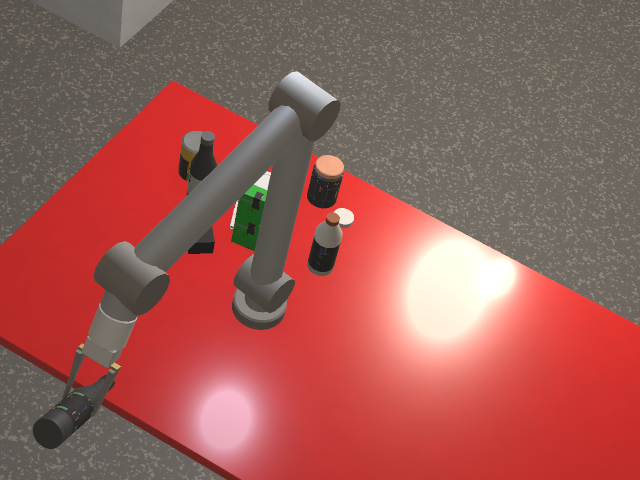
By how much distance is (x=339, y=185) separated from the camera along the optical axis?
299.8cm

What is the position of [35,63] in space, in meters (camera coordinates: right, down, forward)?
(-0.944, -0.586, 4.186)

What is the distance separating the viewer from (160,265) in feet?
7.289

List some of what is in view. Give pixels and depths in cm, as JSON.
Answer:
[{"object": "bottle", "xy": [325, 246], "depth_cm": 282.7}, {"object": "cap", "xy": [345, 217], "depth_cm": 301.7}]

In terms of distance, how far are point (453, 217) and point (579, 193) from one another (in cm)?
47.9

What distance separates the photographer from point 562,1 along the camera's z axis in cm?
489.8

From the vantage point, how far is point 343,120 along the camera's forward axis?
4261 mm

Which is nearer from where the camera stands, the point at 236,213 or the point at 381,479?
the point at 381,479

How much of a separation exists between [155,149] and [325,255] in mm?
535

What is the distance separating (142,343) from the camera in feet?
8.868

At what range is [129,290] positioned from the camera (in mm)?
2186

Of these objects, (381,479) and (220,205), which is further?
(381,479)

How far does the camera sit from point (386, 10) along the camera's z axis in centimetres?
467.9

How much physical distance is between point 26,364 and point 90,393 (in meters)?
1.138

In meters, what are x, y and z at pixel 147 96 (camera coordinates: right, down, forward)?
(-0.571, -0.475, 4.176)

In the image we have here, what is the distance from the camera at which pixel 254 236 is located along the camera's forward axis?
9.458 feet

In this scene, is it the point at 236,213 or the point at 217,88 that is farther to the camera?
the point at 217,88

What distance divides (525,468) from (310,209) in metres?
0.809
